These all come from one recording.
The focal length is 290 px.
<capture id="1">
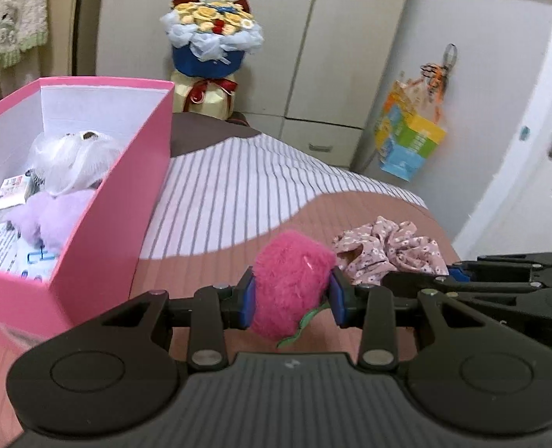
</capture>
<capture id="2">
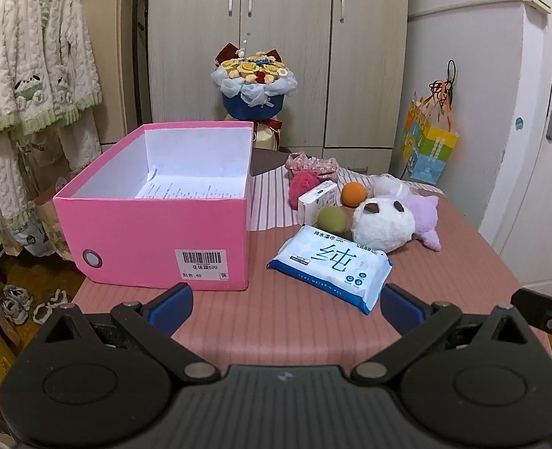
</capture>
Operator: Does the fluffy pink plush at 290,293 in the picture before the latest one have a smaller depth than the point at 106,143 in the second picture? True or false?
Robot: true
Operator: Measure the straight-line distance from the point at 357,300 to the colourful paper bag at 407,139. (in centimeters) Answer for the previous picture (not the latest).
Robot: 70.7 cm
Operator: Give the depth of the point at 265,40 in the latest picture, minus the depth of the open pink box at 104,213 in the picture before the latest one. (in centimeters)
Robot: 79.6 cm
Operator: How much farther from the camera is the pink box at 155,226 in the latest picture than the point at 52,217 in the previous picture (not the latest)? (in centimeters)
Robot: 7.9 cm
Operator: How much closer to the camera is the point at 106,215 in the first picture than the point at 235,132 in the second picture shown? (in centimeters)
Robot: 33.7 cm
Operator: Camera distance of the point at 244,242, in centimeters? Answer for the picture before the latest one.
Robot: 28.6 cm
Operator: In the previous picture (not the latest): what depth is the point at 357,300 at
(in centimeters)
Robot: 10.6 cm
